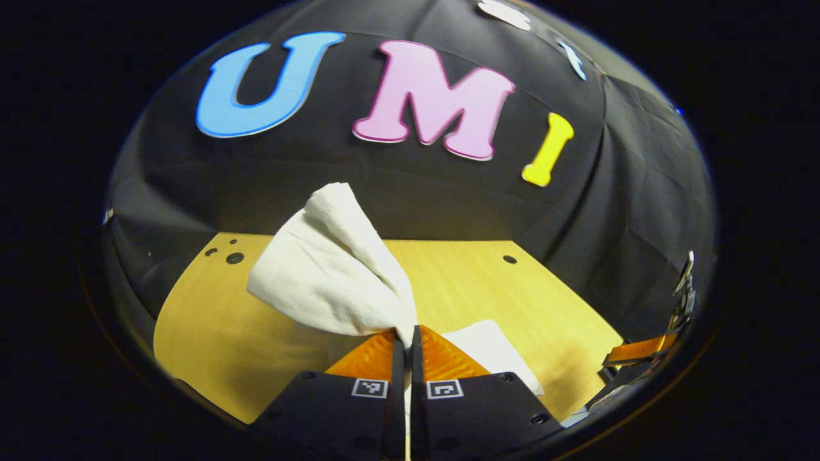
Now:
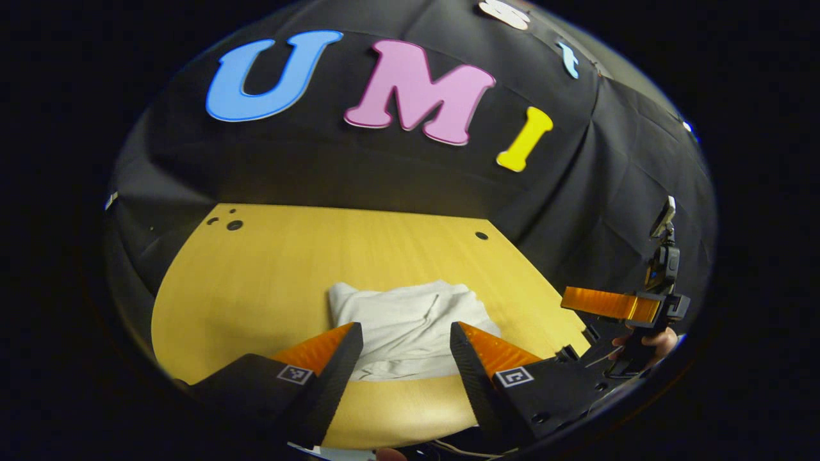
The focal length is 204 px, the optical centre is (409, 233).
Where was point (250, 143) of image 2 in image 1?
[246, 163]
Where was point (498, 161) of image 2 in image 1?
[524, 176]
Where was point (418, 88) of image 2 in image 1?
[435, 95]
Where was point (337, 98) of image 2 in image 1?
[342, 108]
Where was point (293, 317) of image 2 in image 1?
hidden
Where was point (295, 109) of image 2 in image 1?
[295, 121]
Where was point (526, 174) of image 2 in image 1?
[550, 188]
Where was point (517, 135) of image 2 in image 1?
[541, 145]
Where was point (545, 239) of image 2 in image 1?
[572, 256]
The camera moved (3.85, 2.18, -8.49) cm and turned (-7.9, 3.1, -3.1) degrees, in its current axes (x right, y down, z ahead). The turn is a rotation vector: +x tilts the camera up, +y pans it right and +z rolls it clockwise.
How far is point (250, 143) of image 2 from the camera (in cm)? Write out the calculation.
Same point in image 1: (246, 163)
Lens distortion: too large to triangulate
Estimated depth ≈ 38.9 cm
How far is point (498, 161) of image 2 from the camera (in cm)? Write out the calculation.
Same point in image 1: (524, 176)
Lens distortion: too large to triangulate
Estimated depth ≈ 65.1 cm
